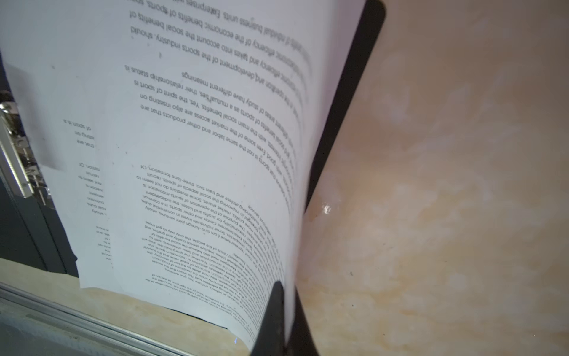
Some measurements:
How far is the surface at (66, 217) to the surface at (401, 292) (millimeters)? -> Approx. 310 mm.
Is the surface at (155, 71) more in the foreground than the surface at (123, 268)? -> Yep.
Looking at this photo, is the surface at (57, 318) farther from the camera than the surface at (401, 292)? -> Yep.
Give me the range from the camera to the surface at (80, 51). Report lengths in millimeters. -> Approx. 117 mm.
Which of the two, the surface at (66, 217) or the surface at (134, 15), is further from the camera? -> The surface at (66, 217).
